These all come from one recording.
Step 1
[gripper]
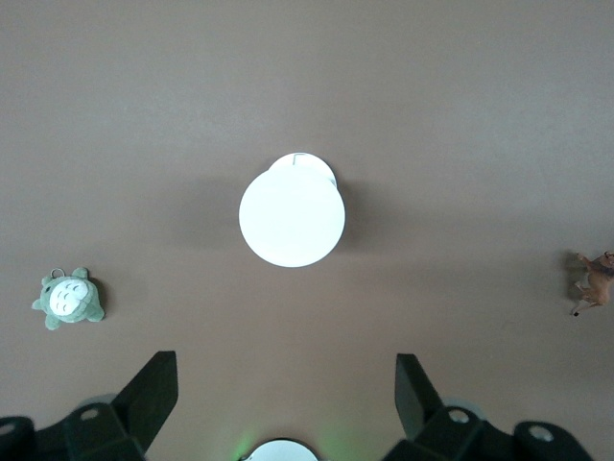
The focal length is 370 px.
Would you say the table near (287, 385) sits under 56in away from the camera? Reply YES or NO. YES.
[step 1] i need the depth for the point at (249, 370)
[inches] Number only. 27.1
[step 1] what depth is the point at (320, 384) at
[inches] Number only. 27.2
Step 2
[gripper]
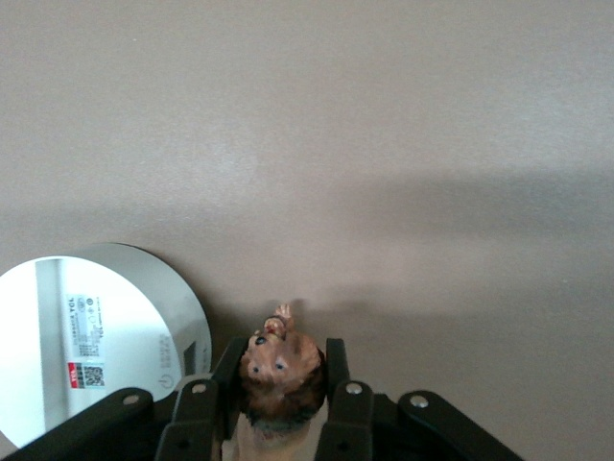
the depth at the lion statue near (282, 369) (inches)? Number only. 4.9
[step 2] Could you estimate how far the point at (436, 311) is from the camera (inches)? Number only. 7.6
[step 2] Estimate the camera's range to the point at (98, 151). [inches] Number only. 8.0
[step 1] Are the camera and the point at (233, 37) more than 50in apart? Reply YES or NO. NO.
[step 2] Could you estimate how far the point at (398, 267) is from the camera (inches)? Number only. 7.6
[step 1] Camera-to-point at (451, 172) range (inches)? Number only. 24.0
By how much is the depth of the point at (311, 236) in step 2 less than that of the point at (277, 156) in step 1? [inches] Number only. 16.3
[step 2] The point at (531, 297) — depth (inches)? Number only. 7.4
